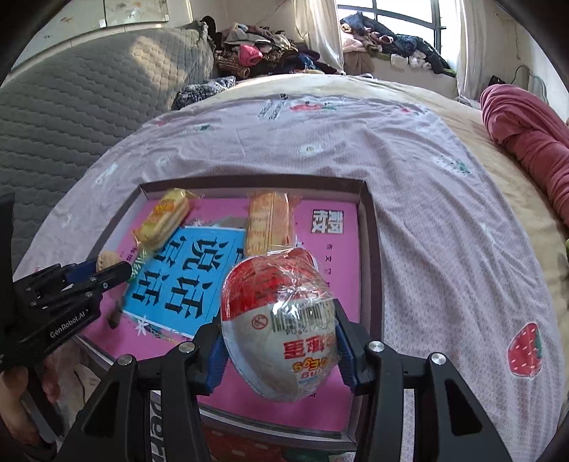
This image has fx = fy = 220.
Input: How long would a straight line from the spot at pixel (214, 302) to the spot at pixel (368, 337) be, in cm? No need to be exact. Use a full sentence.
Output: The distance separating the spot at pixel (214, 302) and the spot at pixel (368, 337) is roughly 13cm.
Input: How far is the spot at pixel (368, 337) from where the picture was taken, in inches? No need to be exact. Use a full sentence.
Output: The spot at pixel (368, 337) lies at roughly 3in from the camera.
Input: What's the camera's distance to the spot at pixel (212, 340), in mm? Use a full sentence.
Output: From the lens, the spot at pixel (212, 340) is about 78mm away.
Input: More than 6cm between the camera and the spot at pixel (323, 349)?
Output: yes
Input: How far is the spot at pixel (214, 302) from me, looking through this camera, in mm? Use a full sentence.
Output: From the lens, the spot at pixel (214, 302) is about 172mm away.
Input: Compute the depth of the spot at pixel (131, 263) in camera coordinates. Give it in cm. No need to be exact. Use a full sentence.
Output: The depth of the spot at pixel (131, 263) is 21cm.
